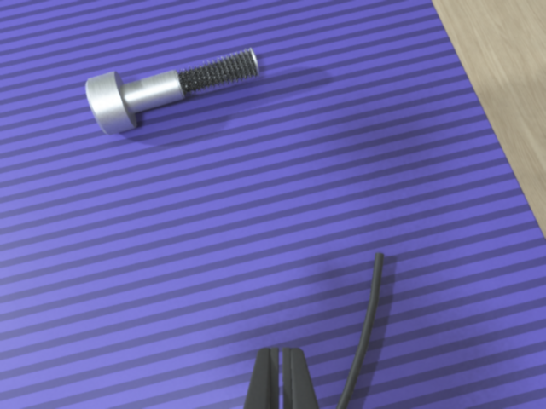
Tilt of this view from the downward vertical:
22°
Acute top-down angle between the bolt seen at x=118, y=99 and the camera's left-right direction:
17°
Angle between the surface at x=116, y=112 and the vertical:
33°
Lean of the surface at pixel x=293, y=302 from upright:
90°
